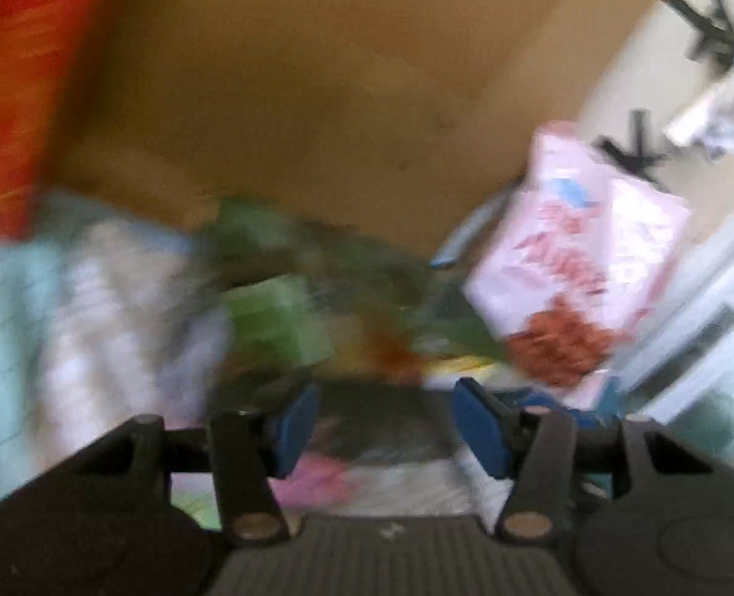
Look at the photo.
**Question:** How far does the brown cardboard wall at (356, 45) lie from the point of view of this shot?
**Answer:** approx. 28.5 cm

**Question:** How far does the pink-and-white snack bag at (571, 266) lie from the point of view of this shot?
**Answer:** approx. 35.6 cm

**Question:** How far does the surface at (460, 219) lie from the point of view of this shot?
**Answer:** approx. 43.8 cm

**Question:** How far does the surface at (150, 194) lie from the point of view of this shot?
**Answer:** approx. 30.9 cm

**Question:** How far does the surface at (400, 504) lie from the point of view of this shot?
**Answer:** approx. 24.4 cm

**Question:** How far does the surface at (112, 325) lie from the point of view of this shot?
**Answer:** approx. 21.4 cm

